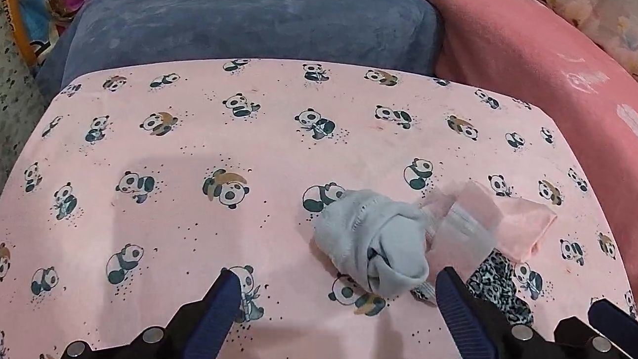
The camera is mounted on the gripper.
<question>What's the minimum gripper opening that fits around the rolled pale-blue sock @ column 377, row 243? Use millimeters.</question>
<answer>I'd say 64mm.</answer>
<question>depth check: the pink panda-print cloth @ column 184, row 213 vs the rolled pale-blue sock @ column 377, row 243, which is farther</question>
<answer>The pink panda-print cloth, by depth.</answer>
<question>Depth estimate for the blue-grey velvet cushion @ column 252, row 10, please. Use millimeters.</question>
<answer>Roughly 385mm from the viewpoint.</answer>
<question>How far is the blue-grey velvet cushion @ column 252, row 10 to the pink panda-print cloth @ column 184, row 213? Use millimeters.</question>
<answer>Roughly 348mm in a straight line.</answer>
